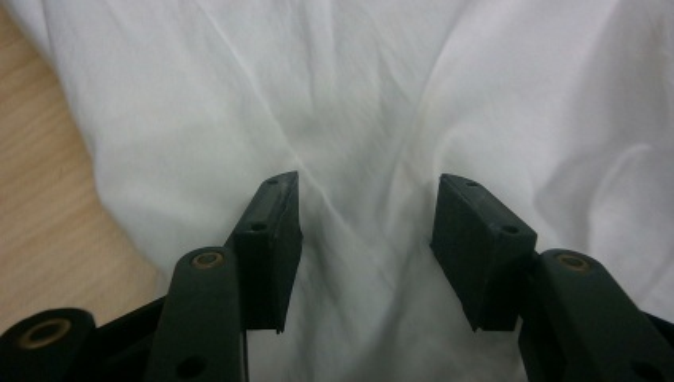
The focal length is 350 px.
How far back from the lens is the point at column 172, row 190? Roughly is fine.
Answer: 0.12 meters
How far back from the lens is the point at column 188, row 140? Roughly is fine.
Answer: 0.14 meters
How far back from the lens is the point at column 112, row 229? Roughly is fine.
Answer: 0.14 meters
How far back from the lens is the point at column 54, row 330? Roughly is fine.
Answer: 0.06 meters
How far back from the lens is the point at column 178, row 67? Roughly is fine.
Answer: 0.15 meters
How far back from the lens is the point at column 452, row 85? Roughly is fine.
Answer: 0.14 meters
